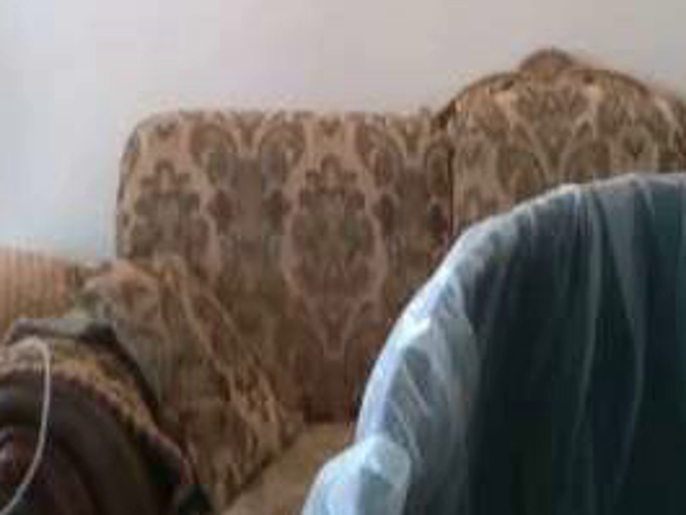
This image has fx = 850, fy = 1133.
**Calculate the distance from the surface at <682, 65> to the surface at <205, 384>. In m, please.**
1.40

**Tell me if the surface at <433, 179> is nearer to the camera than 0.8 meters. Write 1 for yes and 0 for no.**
0

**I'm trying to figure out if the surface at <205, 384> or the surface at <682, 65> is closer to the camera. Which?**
surface at <205, 384>

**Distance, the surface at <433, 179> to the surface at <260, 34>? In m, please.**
0.56

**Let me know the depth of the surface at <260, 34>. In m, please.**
2.15

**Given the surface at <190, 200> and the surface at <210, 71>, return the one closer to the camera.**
surface at <190, 200>

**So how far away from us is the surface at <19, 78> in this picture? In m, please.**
2.15

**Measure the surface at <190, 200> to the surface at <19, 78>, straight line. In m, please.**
0.63

